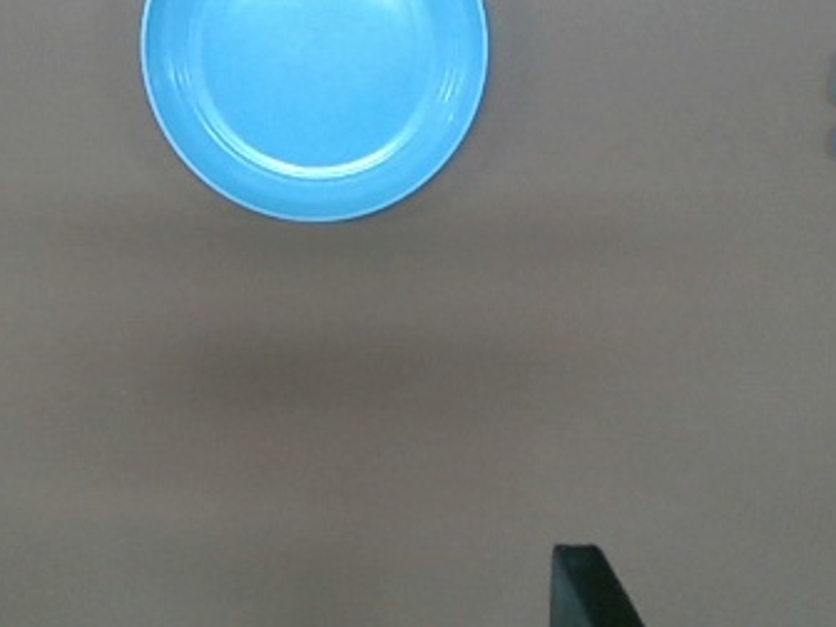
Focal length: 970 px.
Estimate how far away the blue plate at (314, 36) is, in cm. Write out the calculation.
Actual span ≈ 19.6 cm
Edges: (143, 46), (486, 46)
Apparent span = 486 - 143 = 343 px
Distance = focal length × actual span / apparent span = 970 × 19.6 / 343 = 55.4 cm
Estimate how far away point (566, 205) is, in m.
0.581
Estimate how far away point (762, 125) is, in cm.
56.8
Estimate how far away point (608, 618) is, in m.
0.125
